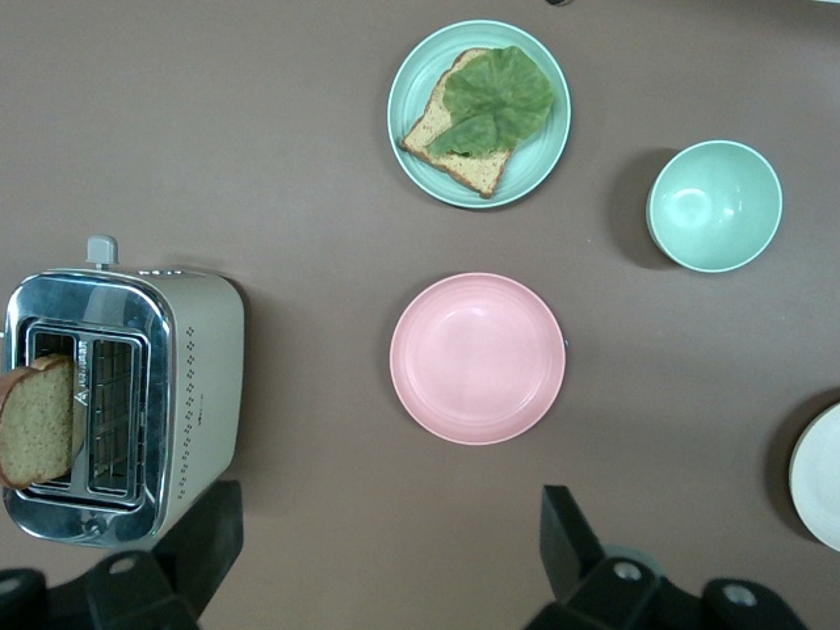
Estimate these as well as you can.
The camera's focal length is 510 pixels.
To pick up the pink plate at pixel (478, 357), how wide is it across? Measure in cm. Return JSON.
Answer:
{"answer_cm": 20.3}
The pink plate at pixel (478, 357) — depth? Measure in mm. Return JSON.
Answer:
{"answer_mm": 603}
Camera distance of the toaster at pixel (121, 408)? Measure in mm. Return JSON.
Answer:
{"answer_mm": 459}
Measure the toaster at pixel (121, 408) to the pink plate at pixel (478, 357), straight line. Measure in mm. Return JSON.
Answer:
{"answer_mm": 371}
